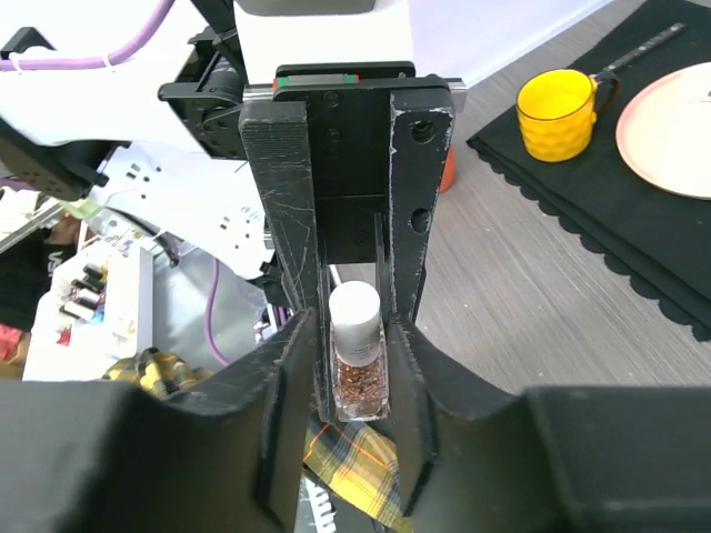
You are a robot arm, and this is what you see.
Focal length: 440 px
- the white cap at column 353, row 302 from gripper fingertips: 0.019 metres
